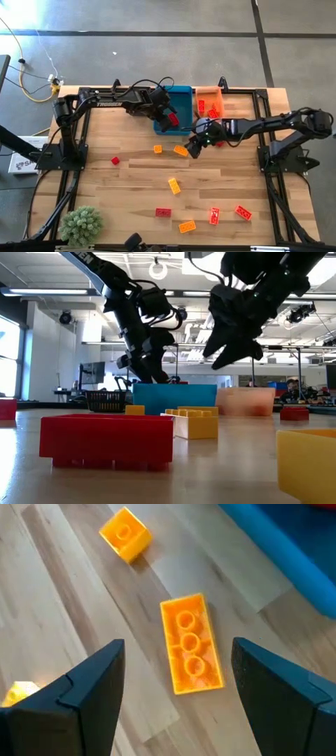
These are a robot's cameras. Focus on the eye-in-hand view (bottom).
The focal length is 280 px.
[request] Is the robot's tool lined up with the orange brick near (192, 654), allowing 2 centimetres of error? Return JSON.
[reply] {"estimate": false}
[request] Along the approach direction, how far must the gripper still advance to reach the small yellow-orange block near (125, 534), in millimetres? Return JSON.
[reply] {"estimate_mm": 150}
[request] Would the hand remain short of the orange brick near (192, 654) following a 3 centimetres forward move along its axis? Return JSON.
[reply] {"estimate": true}
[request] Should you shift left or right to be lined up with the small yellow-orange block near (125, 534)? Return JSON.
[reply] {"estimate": "left"}
